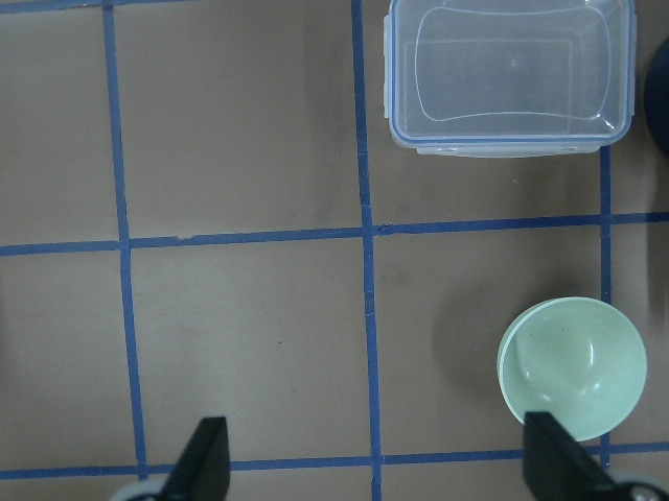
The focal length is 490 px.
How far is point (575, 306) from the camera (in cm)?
45.4
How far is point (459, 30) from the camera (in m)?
0.41
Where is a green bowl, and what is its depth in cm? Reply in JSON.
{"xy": [572, 362], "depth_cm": 48.7}
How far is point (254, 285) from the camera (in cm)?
48.7
